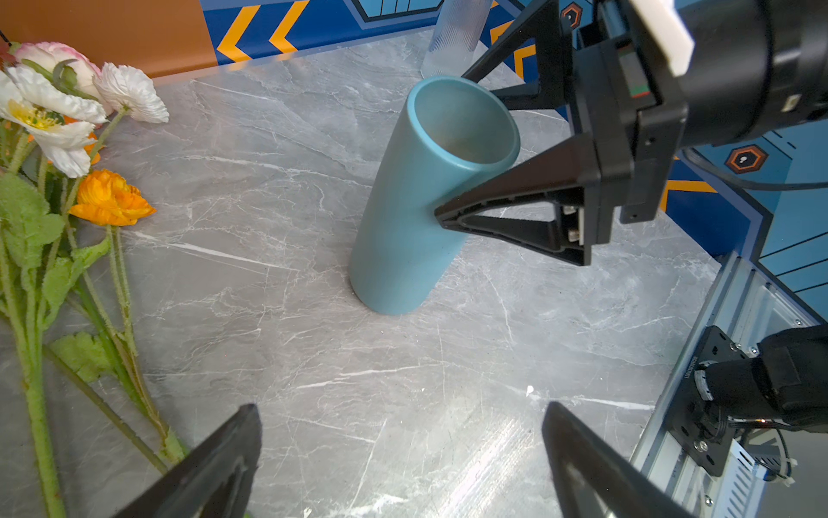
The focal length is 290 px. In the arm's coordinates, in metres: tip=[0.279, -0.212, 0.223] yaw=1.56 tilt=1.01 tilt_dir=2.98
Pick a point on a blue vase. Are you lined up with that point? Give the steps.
Blue vase: at (455, 139)
Spot straight below the gripper: (348, 429)
Gap right in the image ≈ 0.044 m
Gap up in the image ≈ 0.165 m
Image right, in the arm's axes = (cos(yaw), sin(yaw)) = (cos(1.56), sin(1.56)) = (0.011, 1.000)
Image up, in the arm's axes = (-sin(yaw), cos(yaw)) = (-1.000, 0.011)
Move = gap right × image right + gap up × image up = 0.044 × (0.011, 1.000) + 0.165 × (-1.000, 0.011) = (-0.165, 0.046) m
Target = tip + move = (0.279, -0.212) + (-0.165, 0.046) = (0.114, -0.166) m
Length of the move = √((-0.165)² + 0.046²) = 0.171 m
Lined up (within 0.02 m)? 0.171 ≥ 0.02, so no
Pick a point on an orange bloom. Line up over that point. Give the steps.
Orange bloom: at (110, 202)
Spot straight below the gripper: (348, 429)
Gap right in the image ≈ -0.243 m
Gap up in the image ≈ 0.176 m
Image right, in the arm's axes = (cos(yaw), sin(yaw)) = (cos(1.56), sin(1.56)) = (0.011, 1.000)
Image up, in the arm's axes = (-sin(yaw), cos(yaw)) = (-1.000, 0.011)
Move = gap right × image right + gap up × image up = -0.243 × (0.011, 1.000) + 0.176 × (-1.000, 0.011) = (-0.179, -0.241) m
Target = tip + move = (0.279, -0.212) + (-0.179, -0.241) = (0.100, -0.453) m
Length of the move = √((-0.179)² + (-0.241)²) = 0.300 m
Lined up before moving (within 0.02 m)? 0.300 ≥ 0.02, so no
